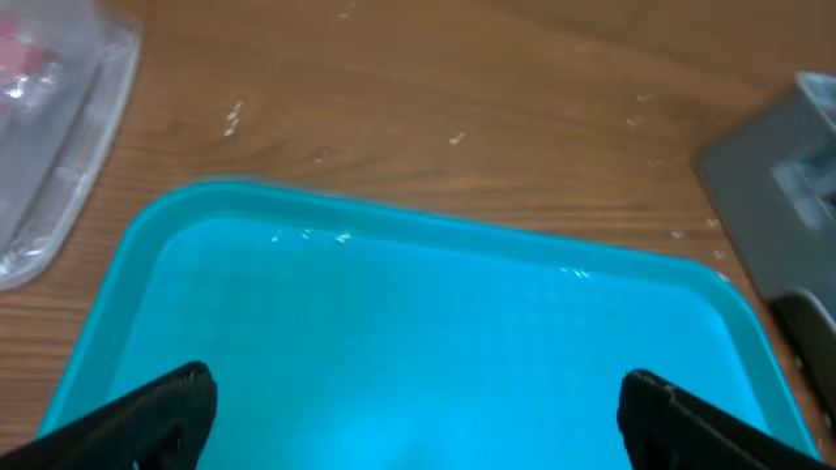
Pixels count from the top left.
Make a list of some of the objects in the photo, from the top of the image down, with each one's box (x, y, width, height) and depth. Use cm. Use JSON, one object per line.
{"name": "clear plastic container", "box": [0, 0, 140, 290], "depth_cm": 23.7}
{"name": "blue plastic tray", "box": [40, 181, 776, 289], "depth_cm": 22.5}

